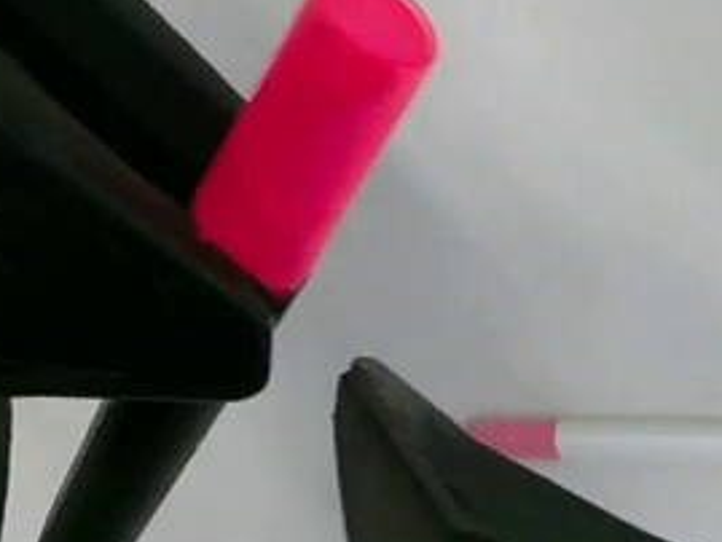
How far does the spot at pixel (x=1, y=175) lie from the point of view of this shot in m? The depth is 0.102 m.
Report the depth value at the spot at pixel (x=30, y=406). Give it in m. Close to 0.449 m.
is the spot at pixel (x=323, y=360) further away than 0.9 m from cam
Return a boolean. False
